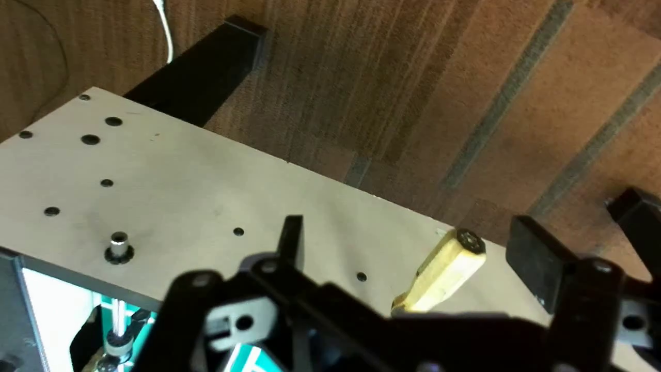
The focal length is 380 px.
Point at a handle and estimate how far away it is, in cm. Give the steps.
Position in the image: (443, 270)
Endpoints: (421, 264), (455, 291)
Apparent size = sqrt((455 - 421)**2 + (291 - 264)**2) = 43 px
Actual size ~ 3.7 cm
Depth = focal length * actual size / apparent size = 380 * 3.7 / 43 = 32.7 cm
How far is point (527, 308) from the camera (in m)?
0.558
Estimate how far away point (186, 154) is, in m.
0.547
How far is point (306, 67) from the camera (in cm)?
114.2
